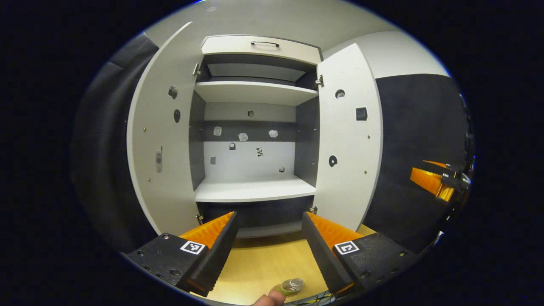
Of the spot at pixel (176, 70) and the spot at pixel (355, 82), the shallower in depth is the spot at pixel (176, 70).
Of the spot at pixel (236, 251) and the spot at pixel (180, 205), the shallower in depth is the spot at pixel (180, 205).
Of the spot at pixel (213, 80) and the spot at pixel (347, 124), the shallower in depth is the spot at pixel (347, 124).
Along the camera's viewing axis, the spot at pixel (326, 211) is 40.5 cm out.
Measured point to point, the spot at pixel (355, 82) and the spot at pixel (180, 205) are 60.3 cm apart.
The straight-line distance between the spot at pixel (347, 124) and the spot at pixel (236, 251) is 70.0 cm.
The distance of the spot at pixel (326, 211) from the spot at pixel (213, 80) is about 84.8 cm.
